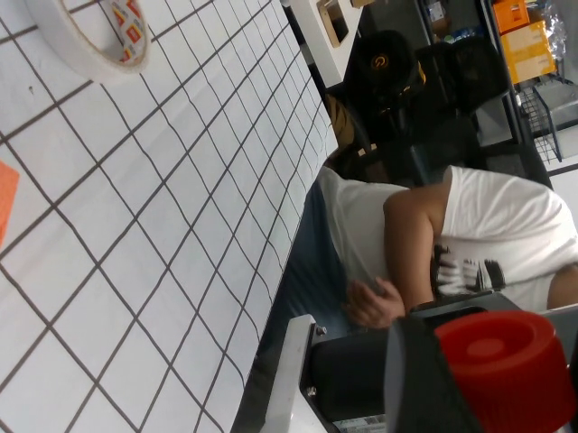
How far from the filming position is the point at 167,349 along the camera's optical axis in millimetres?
342

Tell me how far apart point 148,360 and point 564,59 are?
3.079 meters

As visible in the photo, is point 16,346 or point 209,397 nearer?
point 16,346

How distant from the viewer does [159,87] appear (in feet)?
1.409

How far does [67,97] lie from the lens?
327mm

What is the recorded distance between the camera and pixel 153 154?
39.3cm

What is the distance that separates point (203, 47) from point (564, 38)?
281.6 cm

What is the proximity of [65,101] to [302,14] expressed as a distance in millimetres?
687

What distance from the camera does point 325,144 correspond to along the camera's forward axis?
83.3cm

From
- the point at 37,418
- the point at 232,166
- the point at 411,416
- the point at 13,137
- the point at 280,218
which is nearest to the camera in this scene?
the point at 411,416

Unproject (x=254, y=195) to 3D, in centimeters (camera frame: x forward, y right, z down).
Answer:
(53.5, -3.6, -2.6)

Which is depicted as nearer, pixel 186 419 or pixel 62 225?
pixel 62 225

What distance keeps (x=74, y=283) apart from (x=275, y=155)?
36.5cm

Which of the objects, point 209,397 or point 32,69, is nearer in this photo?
point 32,69

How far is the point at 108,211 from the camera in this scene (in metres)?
0.330

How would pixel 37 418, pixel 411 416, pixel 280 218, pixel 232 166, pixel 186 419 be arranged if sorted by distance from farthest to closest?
pixel 280 218
pixel 232 166
pixel 186 419
pixel 37 418
pixel 411 416

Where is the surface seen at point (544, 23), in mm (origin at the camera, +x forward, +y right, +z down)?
(2651, 1211, -953)

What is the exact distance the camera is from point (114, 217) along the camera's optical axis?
33.3 cm

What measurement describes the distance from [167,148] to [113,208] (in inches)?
3.66

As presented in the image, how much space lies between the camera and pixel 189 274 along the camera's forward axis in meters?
0.389

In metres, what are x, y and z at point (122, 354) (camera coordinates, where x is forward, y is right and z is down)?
(0.305, -0.093, 0.074)

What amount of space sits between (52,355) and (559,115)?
10.448ft

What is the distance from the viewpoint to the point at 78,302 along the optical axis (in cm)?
28.7
